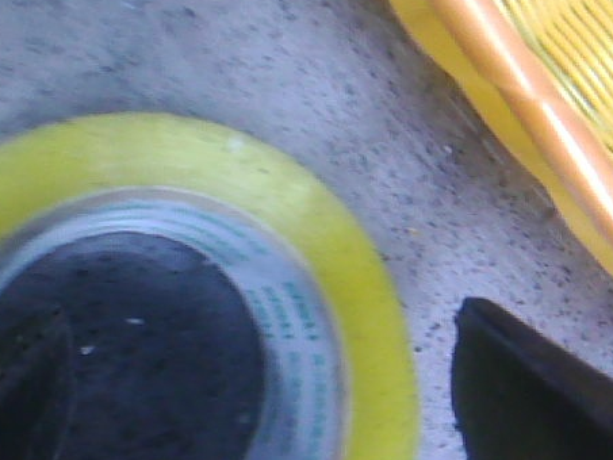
(1) Tell which is farther away: the spot at column 590, row 167 or the spot at column 237, row 223.
a. the spot at column 237, row 223
b. the spot at column 590, row 167
Solution: a
(2) Range to the spot at column 190, row 181?
a. 597 millimetres
b. 321 millimetres
c. 172 millimetres
Solution: c
(3) Estimate the distance between the camera and the spot at column 108, row 352.
a. 106 millimetres
b. 163 millimetres
c. 251 millimetres
d. 386 millimetres
Solution: b
(4) Where along the depth axis is the spot at column 121, row 52, counting from the camera?
a. 177 millimetres
b. 126 millimetres
Solution: a
